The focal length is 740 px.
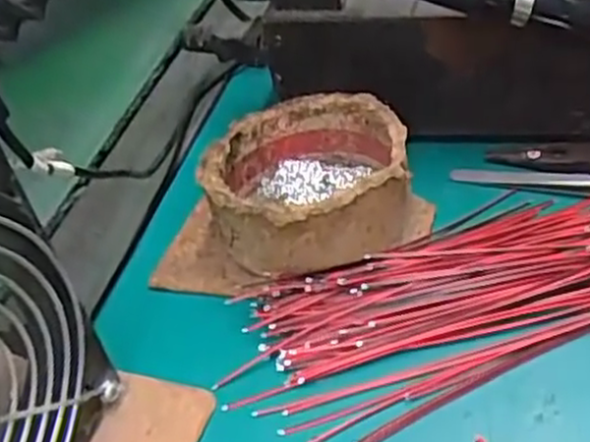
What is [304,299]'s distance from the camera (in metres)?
0.28

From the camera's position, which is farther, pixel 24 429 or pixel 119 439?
pixel 119 439

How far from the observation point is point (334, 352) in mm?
270

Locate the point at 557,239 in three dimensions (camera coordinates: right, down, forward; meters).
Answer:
(0.107, 0.008, 0.289)

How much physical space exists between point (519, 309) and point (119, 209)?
193mm

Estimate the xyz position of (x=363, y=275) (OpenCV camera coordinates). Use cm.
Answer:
(2.7, 2.1, 28.5)

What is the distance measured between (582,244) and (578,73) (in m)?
0.08

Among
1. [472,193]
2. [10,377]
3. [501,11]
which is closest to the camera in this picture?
[10,377]

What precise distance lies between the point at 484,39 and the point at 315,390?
16.4 cm

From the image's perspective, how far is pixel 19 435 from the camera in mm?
231

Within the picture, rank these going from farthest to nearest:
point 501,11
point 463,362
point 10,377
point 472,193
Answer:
point 472,193 → point 501,11 → point 463,362 → point 10,377

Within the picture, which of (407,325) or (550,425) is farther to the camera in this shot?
(407,325)

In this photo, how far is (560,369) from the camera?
9.69 inches

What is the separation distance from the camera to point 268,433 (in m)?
0.25

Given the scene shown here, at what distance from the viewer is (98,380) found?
270 millimetres

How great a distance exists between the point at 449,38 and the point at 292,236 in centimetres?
11.4

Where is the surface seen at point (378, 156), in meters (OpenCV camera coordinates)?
(0.039, -0.030, 0.340)

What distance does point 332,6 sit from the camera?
13.21 inches

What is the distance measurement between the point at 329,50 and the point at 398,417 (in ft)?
0.56

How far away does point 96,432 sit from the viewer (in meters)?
0.27

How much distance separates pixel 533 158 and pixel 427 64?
0.07 m

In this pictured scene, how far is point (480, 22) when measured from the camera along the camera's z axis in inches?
11.85

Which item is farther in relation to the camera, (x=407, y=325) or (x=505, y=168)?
(x=505, y=168)
